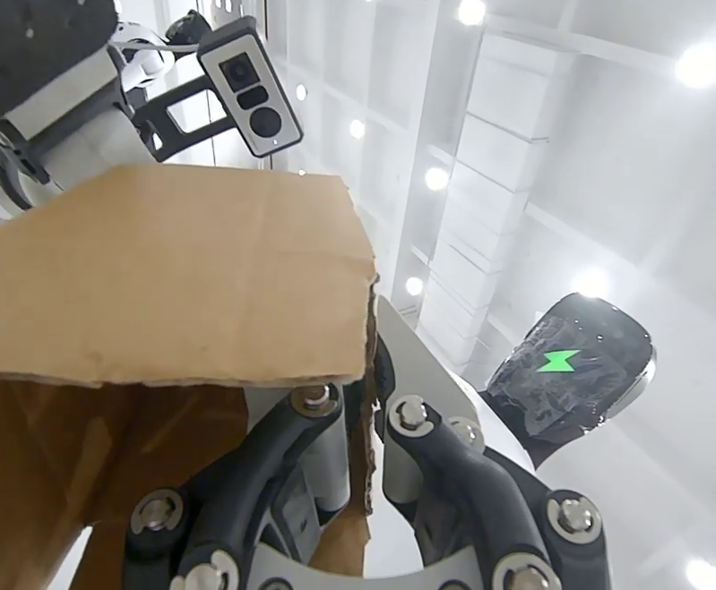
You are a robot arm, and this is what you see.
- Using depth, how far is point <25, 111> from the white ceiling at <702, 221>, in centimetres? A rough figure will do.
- 474cm.
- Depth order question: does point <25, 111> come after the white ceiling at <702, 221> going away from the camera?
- No.
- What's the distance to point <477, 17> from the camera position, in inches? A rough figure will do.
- 186in.
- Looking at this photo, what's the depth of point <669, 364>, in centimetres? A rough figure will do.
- 396cm.
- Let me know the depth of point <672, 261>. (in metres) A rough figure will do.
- 3.87m.
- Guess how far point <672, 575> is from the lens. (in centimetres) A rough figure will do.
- 412cm.
